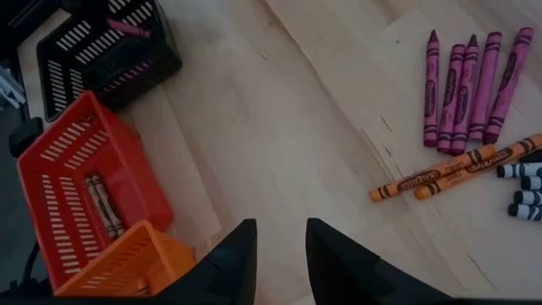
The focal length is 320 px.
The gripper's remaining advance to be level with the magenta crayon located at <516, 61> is 0.130 m.
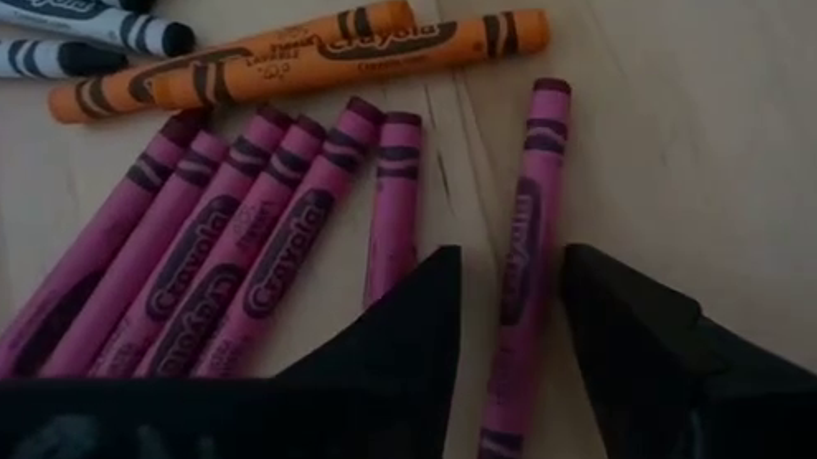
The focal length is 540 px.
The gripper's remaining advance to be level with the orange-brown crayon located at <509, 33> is 0.020 m.
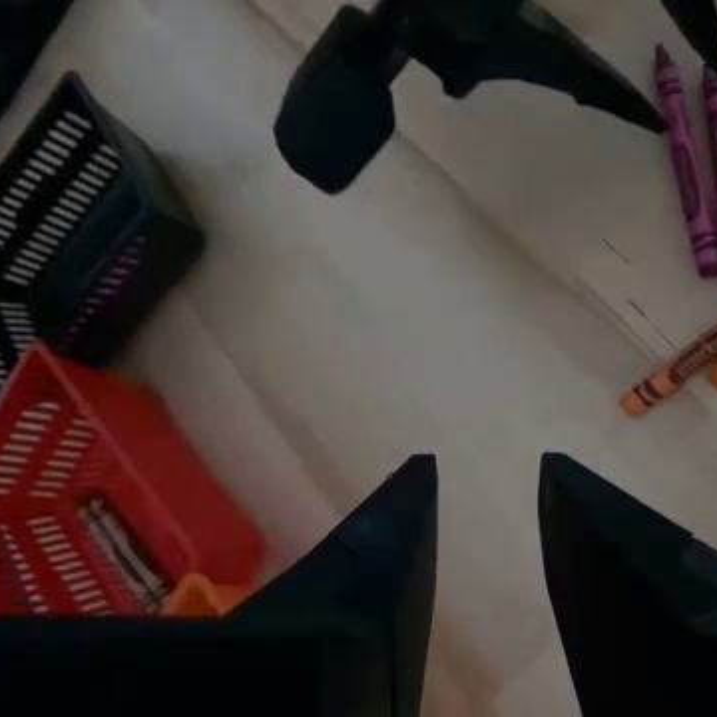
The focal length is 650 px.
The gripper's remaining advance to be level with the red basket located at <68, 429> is 0.209 m.
